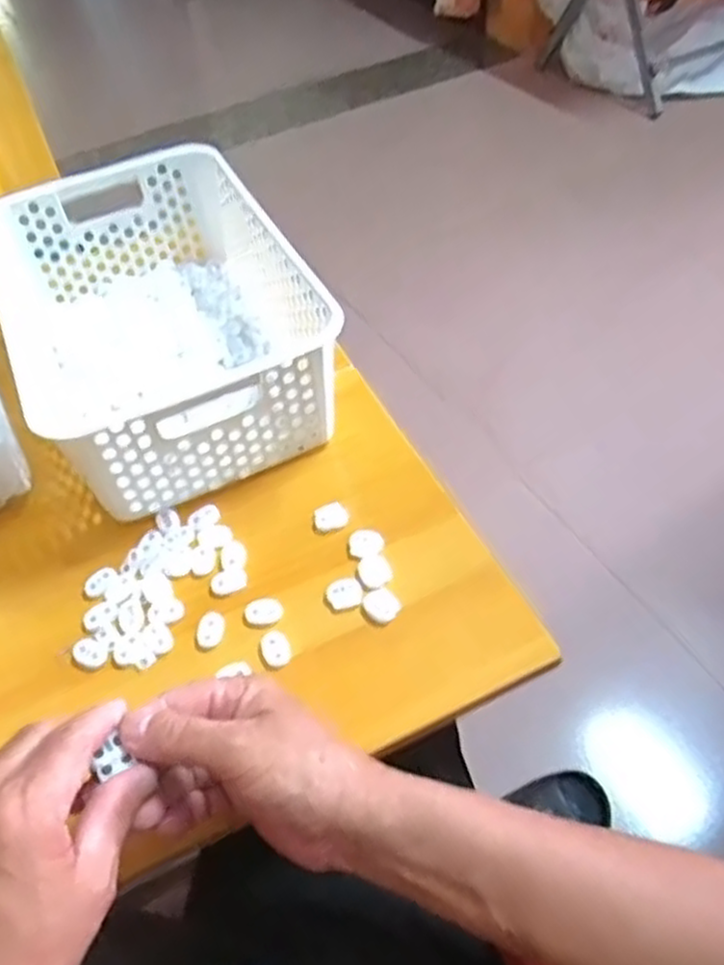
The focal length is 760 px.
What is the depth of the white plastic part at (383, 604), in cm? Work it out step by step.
Opposite edges: (361, 606), (401, 606)
Actual size ≈ 2.5 cm
Size in pixels = 401 − 361 = 40 px
Depth = focal length × actual size ÷ size in pixels = 760 × 2.5 ÷ 40 = 47.5 cm
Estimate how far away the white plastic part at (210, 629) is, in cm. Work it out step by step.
Opposite edges: (210, 612), (210, 650)
Actual size ≈ 2.4 cm
Size in pixels = 650 − 612 = 38 px
Depth = focal length × actual size ÷ size in pixels = 760 × 2.4 ÷ 38 = 48.0 cm
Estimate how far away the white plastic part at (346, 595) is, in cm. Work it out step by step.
Opposite edges: (325, 594), (363, 594)
Actual size ≈ 2.5 cm
Size in pixels = 363 − 325 = 38 px
Depth = focal length × actual size ÷ size in pixels = 760 × 2.5 ÷ 38 = 50.0 cm
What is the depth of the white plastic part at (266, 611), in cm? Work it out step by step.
Opposite edges: (243, 613), (283, 613)
Actual size ≈ 2.6 cm
Size in pixels = 283 − 243 = 40 px
Depth = focal length × actual size ÷ size in pixels = 760 × 2.6 ÷ 40 = 49.4 cm
